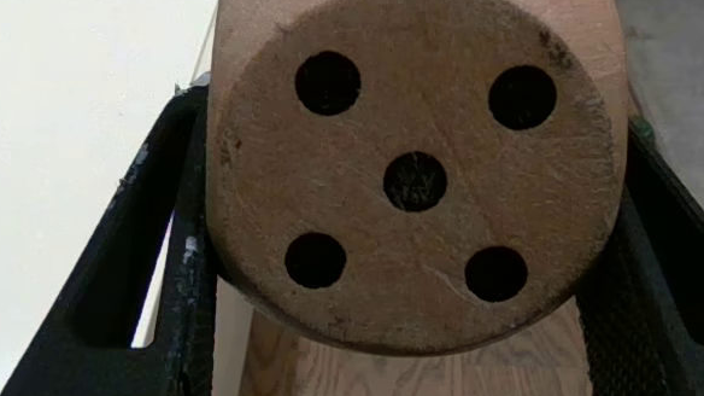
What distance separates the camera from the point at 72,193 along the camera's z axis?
437 millimetres

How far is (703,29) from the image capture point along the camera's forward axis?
1244mm

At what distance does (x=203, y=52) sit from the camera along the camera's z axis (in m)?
0.532

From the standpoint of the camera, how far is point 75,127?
47.3 cm

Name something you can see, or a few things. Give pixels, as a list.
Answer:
- tan die (416, 143)

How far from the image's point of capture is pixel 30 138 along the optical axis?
18.32 inches

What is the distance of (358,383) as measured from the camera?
32.41 inches

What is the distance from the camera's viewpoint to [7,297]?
39.2 cm
